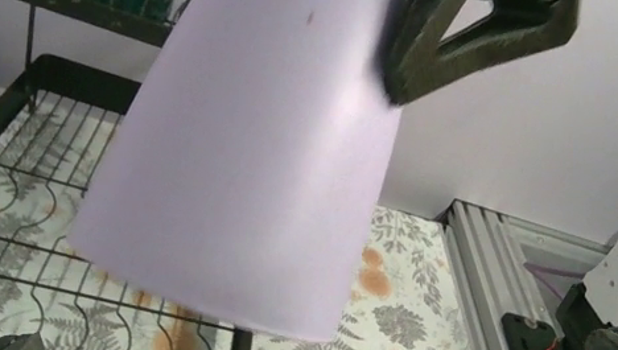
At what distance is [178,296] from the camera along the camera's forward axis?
0.400 feet

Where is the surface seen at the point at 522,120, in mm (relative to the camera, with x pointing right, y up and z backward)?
(295, 75, -792)

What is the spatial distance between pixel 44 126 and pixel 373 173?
61.0 cm

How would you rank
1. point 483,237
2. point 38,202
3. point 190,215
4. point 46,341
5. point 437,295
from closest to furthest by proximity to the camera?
1. point 190,215
2. point 46,341
3. point 38,202
4. point 437,295
5. point 483,237

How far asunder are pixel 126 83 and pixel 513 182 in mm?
564

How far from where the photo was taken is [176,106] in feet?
0.435

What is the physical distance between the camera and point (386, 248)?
0.723 m

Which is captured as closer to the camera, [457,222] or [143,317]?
[143,317]

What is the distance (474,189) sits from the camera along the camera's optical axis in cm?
86.1

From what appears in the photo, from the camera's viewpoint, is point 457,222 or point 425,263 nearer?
point 425,263

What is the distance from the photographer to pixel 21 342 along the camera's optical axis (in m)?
0.089

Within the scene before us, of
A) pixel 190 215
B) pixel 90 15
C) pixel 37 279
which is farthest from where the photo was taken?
pixel 37 279

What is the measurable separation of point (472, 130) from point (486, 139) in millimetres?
28

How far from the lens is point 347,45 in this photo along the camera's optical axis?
0.136 meters

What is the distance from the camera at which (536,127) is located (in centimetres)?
79.8

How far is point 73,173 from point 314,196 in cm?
55.2

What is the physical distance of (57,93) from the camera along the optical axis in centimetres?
68.1

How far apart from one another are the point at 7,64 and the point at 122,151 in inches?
27.63

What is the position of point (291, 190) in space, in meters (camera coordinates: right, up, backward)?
(-0.004, -0.003, -0.129)

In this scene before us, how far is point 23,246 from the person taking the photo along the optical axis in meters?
0.525

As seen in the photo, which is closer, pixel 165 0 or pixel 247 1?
pixel 247 1

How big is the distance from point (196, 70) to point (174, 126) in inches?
0.56

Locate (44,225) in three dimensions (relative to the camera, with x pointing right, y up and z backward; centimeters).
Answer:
(-25.8, -4.9, -55.3)
